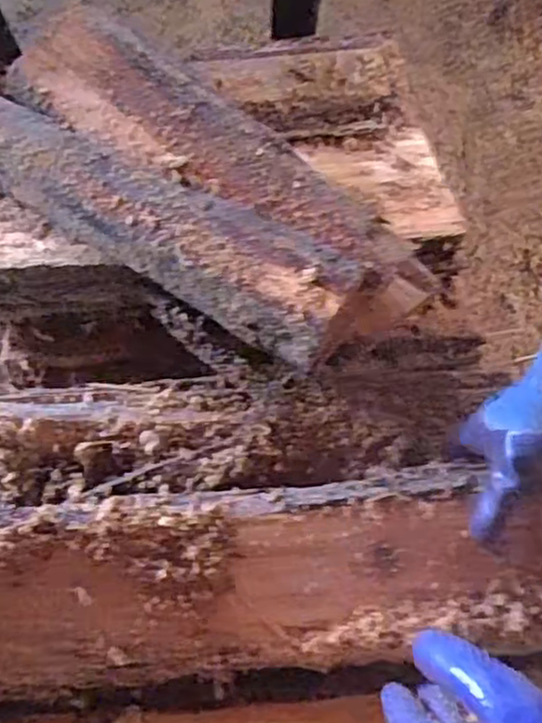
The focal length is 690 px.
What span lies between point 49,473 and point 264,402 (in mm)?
186

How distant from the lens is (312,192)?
0.607 metres

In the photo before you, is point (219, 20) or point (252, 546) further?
point (219, 20)

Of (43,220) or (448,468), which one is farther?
(43,220)

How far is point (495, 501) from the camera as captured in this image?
0.496m

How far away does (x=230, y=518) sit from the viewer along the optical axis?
0.503 m

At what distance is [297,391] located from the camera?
1.961 feet

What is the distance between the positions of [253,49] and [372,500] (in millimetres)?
532

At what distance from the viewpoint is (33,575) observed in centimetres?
49.6

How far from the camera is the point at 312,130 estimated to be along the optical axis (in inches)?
29.67

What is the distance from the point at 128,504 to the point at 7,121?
42.2cm

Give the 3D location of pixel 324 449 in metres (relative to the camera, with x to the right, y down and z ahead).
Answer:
(0.044, 0.072, 0.587)

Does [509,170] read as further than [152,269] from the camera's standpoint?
Yes

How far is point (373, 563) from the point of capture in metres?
0.512

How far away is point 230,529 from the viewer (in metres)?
0.503

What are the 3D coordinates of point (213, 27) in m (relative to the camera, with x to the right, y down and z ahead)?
(-0.111, -0.649, 1.294)

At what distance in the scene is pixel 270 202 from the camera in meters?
0.605

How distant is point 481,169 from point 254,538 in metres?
0.947

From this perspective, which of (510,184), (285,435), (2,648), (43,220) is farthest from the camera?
(510,184)

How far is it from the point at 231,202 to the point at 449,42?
92.5 cm

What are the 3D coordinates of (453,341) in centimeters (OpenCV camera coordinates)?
(18.4, -2.2, 71.1)

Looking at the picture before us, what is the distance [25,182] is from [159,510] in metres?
0.361

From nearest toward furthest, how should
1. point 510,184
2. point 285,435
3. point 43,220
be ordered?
point 285,435 < point 43,220 < point 510,184
